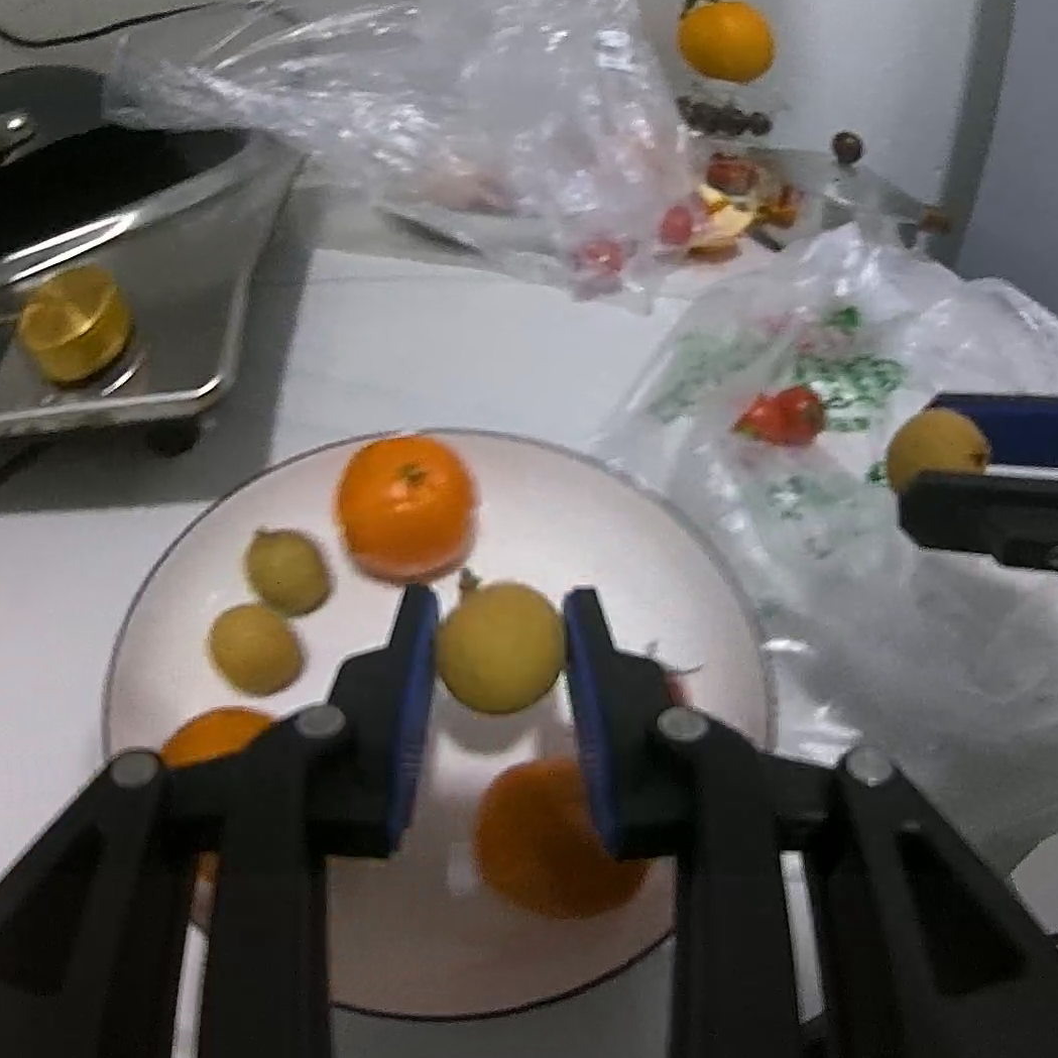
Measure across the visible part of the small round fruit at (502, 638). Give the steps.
True size ≈ 2.5 cm
Opposite edges: (484, 716), (516, 583)
Apparent size = √((516 − 484)² + (716 − 583)²) = 137 px
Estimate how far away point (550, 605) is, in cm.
11.2
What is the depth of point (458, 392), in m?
0.283
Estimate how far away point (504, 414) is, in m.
0.270
